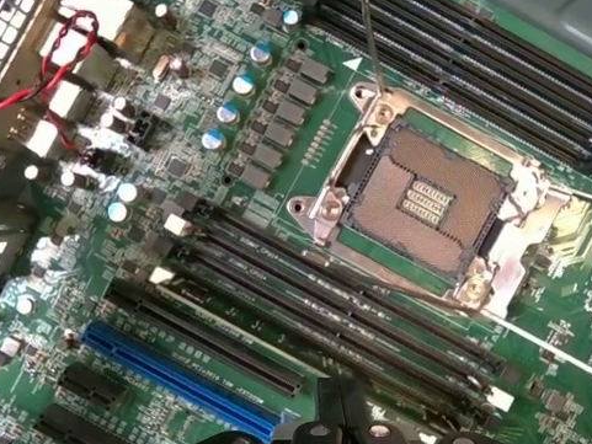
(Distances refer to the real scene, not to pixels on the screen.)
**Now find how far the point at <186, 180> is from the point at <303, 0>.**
8.8 centimetres

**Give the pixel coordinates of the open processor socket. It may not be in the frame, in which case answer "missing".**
<426, 202>

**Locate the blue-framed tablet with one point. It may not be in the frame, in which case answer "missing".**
missing

